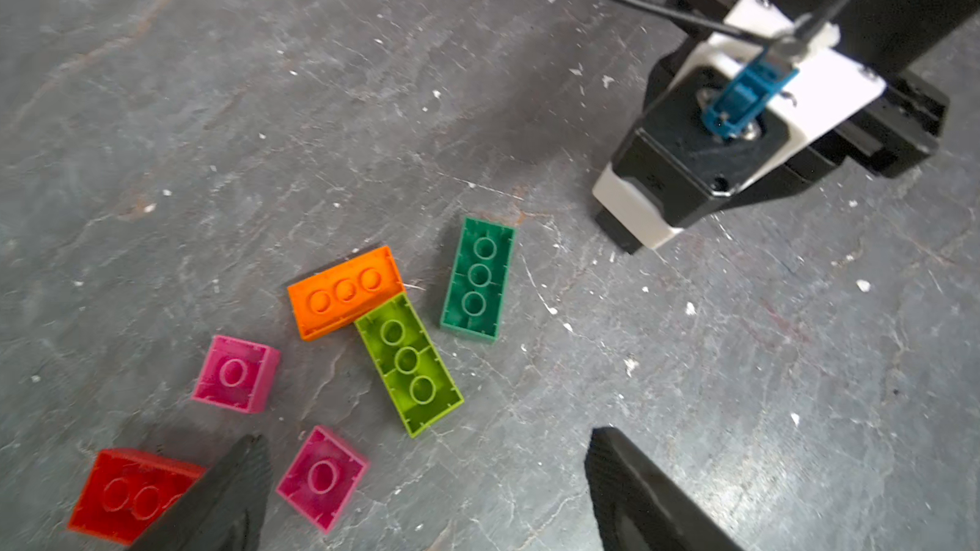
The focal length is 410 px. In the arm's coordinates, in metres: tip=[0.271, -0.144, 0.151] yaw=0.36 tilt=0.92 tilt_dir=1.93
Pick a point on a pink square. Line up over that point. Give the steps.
Pink square: pixel (241, 363)
Spot straight below the gripper: (431, 449)
Gap right in the image ≈ -0.100 m
Gap up in the image ≈ 0.040 m
Image right, in the arm's axes = (cos(yaw), sin(yaw)) = (cos(0.36), sin(0.36)) = (0.936, 0.352)
Image up, in the arm's axes = (-sin(yaw), cos(yaw)) = (-0.352, 0.936)
Move = gap right × image right + gap up × image up = -0.100 × (0.936, 0.352) + 0.040 × (-0.352, 0.936) = (-0.108, 0.002) m
New position = tip + move = (0.271, -0.144) + (-0.108, 0.002) = (0.163, -0.142) m
Distance to move = √((-0.108)² + 0.002²) = 0.108 m
Lined up to begin with (within 0.02 m)? 0.108 ≥ 0.02, so no
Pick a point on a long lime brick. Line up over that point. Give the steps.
Long lime brick: pixel (424, 394)
Spot straight below the gripper: (431, 449)
Gap right in the image ≈ -0.003 m
Gap up in the image ≈ 0.025 m
Image right, in the arm's axes = (cos(yaw), sin(yaw)) = (cos(0.36), sin(0.36)) = (0.936, 0.352)
Image up, in the arm's axes = (-sin(yaw), cos(yaw)) = (-0.352, 0.936)
Move = gap right × image right + gap up × image up = -0.003 × (0.936, 0.352) + 0.025 × (-0.352, 0.936) = (-0.012, 0.022) m
New position = tip + move = (0.271, -0.144) + (-0.012, 0.022) = (0.259, -0.122) m
Distance to move = √((-0.012)² + 0.022²) = 0.025 m
Lined up to begin with (within 0.02 m)? 0.025 ≥ 0.02, so no
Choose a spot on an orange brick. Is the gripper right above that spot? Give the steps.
Orange brick: pixel (359, 284)
Spot straight below the gripper: (431, 449)
Gap right in the image ≈ -0.043 m
Gap up in the image ≈ 0.085 m
Image right, in the arm's axes = (cos(yaw), sin(yaw)) = (cos(0.36), sin(0.36)) = (0.936, 0.352)
Image up, in the arm's axes = (-sin(yaw), cos(yaw)) = (-0.352, 0.936)
Move = gap right × image right + gap up × image up = -0.043 × (0.936, 0.352) + 0.085 × (-0.352, 0.936) = (-0.070, 0.064) m
New position = tip + move = (0.271, -0.144) + (-0.070, 0.064) = (0.201, -0.080) m
Distance to move = √((-0.070)² + 0.064²) = 0.095 m
Lined up (within 0.02 m)? 0.095 ≥ 0.02, so no
